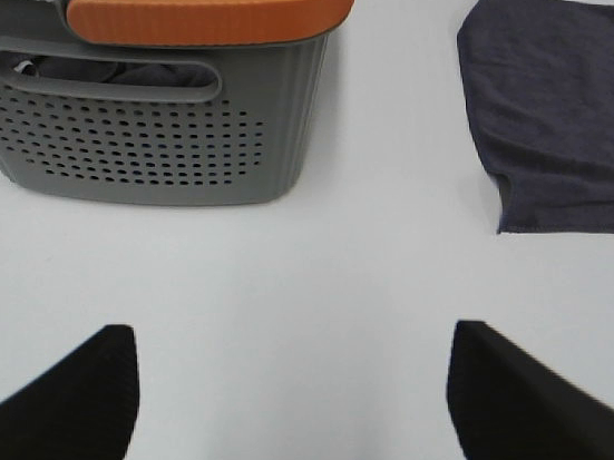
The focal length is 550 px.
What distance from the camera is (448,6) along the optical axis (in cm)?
58.8

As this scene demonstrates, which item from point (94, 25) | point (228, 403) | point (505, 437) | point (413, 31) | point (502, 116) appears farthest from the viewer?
point (413, 31)

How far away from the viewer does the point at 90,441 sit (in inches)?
3.73

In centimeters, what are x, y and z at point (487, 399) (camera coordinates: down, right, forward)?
(3.1, 3.3, 10.3)

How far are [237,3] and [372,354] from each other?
0.781ft

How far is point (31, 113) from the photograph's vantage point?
12.79 inches

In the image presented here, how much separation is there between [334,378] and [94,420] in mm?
282

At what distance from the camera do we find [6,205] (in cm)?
40.7

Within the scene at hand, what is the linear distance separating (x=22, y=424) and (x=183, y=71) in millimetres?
337

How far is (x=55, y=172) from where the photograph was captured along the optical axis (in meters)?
0.380

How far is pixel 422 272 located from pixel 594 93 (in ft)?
0.908

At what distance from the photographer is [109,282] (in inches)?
15.10

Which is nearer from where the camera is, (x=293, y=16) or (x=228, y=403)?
(x=293, y=16)

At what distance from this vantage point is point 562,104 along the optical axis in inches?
20.57

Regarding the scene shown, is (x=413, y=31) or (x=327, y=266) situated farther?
(x=413, y=31)

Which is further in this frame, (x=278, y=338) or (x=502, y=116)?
(x=502, y=116)

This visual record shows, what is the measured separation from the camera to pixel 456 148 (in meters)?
0.483

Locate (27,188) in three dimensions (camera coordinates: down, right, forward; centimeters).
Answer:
(-3.1, -20.9, 40.8)

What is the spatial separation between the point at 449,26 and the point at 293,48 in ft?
1.114

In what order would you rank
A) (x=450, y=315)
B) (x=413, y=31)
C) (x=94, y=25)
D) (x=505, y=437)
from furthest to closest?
(x=413, y=31) > (x=450, y=315) > (x=94, y=25) > (x=505, y=437)

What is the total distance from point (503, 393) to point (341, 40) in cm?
49.5

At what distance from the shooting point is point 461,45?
1.820 ft

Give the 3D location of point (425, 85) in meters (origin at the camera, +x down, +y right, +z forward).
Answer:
(-0.137, 0.112, 0.522)
